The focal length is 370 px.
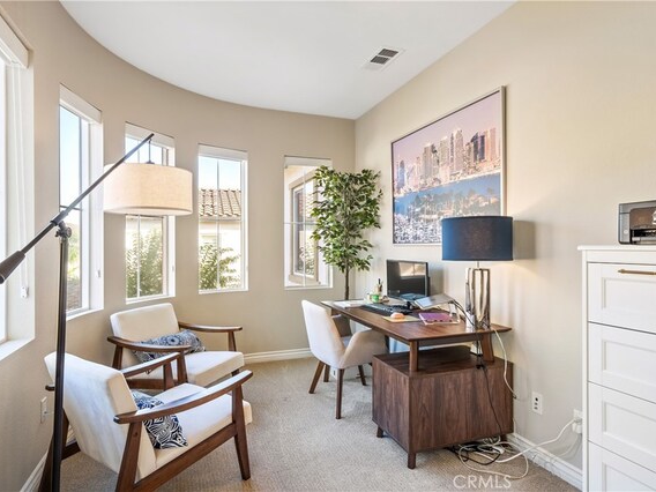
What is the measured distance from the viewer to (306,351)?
4381 mm

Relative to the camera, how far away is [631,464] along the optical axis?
1475 mm

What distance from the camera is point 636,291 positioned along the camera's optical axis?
4.82ft

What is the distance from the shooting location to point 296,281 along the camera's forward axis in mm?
4423

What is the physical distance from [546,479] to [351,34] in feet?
10.2

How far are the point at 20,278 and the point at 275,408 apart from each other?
1978 millimetres

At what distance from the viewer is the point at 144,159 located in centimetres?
347

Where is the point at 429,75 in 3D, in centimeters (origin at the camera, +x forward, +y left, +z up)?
(320, -88, 149)

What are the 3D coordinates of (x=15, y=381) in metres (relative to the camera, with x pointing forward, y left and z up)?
(1.80, 1.55, -0.67)

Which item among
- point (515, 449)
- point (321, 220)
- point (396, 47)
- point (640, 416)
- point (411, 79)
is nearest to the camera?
point (640, 416)

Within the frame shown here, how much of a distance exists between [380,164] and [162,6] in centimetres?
243

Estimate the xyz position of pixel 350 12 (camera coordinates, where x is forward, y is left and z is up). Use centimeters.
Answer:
(242, -15, 155)

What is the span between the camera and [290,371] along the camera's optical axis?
12.7ft

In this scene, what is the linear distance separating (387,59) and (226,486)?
325cm

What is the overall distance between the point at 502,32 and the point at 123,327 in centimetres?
346

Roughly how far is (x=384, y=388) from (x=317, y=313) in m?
0.76

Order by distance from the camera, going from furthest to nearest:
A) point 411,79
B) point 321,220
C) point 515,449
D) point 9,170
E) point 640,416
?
point 321,220 → point 411,79 → point 515,449 → point 9,170 → point 640,416

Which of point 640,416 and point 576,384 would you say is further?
point 576,384

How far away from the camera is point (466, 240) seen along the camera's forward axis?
227 centimetres

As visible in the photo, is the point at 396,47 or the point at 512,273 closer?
the point at 512,273

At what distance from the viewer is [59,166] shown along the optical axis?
236cm

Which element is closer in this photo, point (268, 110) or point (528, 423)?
point (528, 423)

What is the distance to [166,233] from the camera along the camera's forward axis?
3.65 metres
